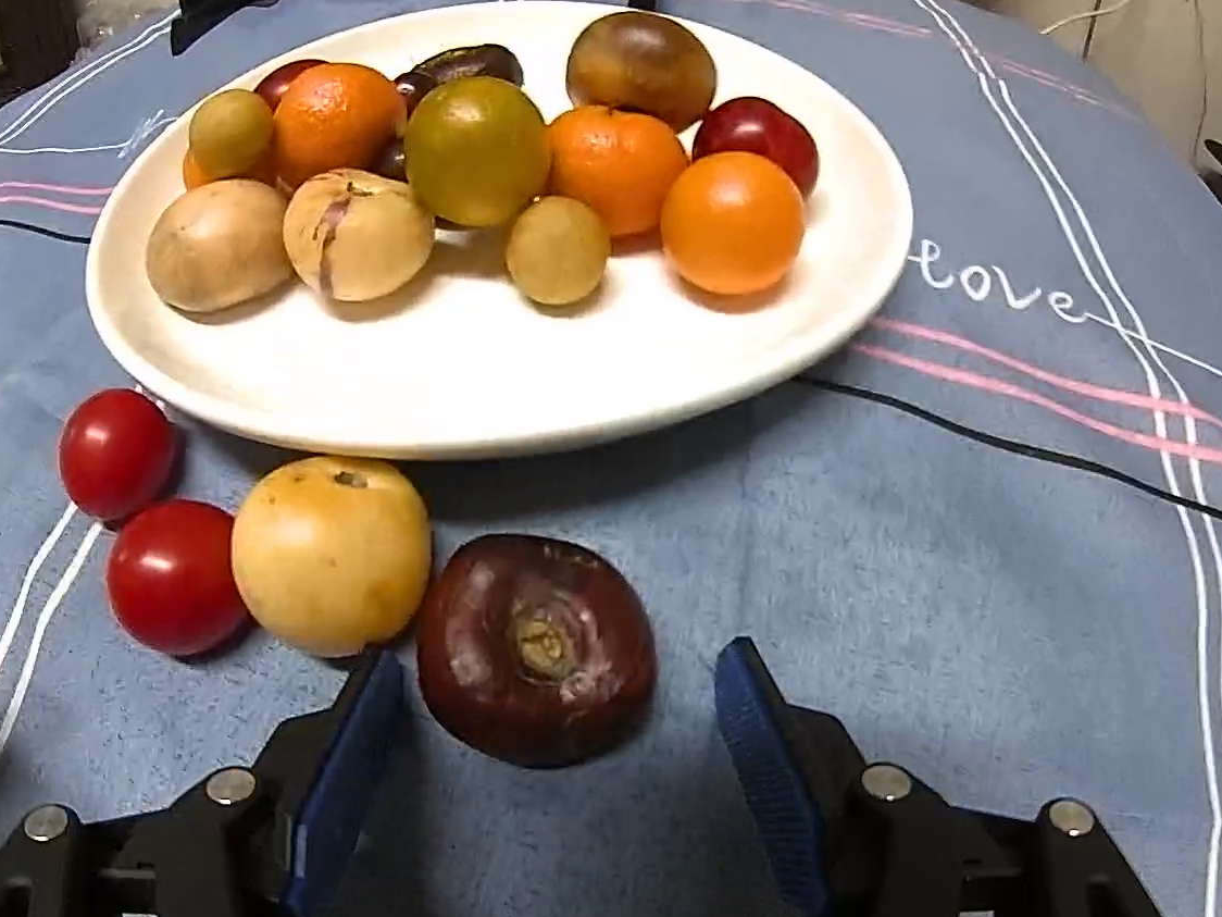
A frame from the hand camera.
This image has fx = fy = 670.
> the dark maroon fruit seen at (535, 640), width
4.0 cm
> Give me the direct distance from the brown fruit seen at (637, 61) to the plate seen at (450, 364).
10.0 cm
